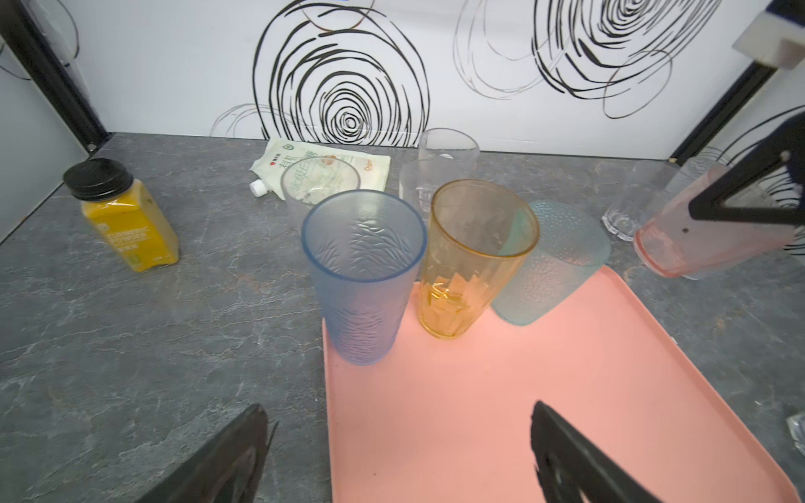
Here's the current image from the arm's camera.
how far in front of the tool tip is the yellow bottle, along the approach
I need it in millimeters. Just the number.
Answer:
189
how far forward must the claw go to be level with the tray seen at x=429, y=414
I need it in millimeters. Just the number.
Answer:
105
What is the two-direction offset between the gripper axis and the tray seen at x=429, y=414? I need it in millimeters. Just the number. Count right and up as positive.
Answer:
[28, -145]
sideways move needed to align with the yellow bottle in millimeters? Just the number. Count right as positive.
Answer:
-253
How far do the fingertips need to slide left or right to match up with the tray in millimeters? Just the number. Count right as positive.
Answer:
28
